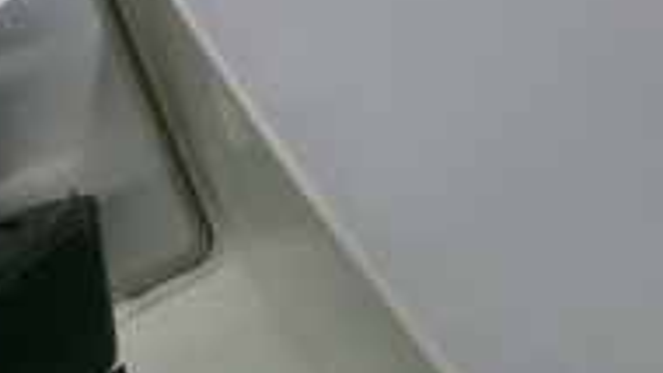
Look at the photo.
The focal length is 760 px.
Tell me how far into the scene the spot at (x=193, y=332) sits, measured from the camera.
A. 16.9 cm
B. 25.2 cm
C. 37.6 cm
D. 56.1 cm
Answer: B.
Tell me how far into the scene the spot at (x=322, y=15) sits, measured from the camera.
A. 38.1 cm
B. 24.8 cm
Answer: A.
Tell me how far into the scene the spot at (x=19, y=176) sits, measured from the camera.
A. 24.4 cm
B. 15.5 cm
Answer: A.
